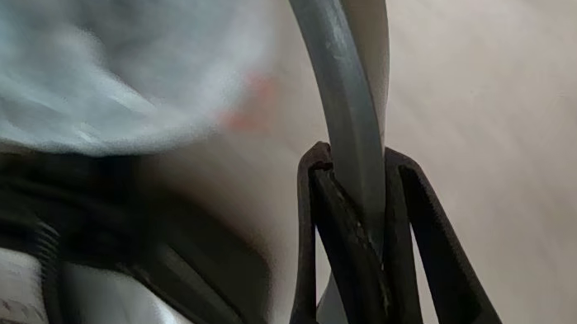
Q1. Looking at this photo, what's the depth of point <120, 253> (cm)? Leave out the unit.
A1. 46.7

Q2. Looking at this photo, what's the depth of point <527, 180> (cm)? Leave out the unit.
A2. 62.1

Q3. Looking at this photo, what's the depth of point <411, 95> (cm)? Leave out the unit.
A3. 59.4

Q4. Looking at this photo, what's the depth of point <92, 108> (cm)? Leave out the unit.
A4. 35.7

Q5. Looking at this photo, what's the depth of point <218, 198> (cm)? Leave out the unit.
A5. 70.0

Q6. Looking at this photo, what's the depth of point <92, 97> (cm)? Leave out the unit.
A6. 35.4

